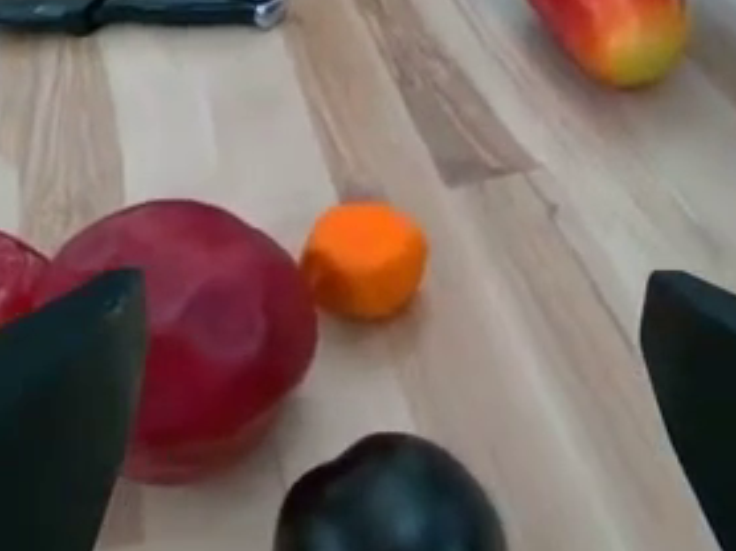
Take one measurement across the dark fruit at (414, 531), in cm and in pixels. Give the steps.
True span ~ 5.4 cm
Edge pixels: (276, 531), (501, 531)
Apparent span = 501 - 276 = 225 px
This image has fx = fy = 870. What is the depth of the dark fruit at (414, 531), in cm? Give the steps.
Distance from the camera = focal length * true span / apparent span = 870 * 5.4 / 225 = 20.9 cm
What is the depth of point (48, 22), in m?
0.48
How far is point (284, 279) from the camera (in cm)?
24.7
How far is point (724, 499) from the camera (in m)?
0.09
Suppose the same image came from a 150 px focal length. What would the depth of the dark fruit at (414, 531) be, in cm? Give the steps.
Distance from the camera = focal length * true span / apparent span = 150 * 5.4 / 225 = 3.6 cm
